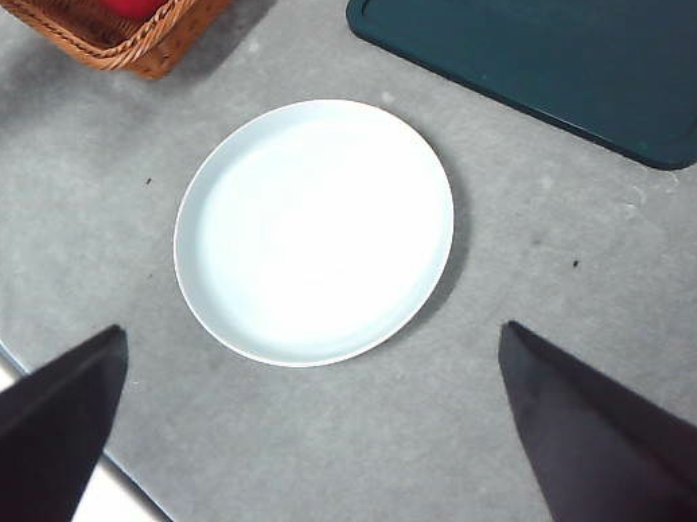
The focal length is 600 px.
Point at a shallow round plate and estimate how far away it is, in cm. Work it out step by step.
Location: (314, 233)
Edge pixels: (174, 233), (452, 233)
Apparent size = 452 - 174 = 278 px
Physical size: about 18.5 cm
Distance = focal length * physical size / apparent size = 600 * 18.5 / 278 = 39.9 cm
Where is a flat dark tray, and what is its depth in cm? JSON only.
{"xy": [552, 18], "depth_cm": 43.0}
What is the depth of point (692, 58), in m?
0.391
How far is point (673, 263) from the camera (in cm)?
34.5
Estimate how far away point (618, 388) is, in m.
0.093
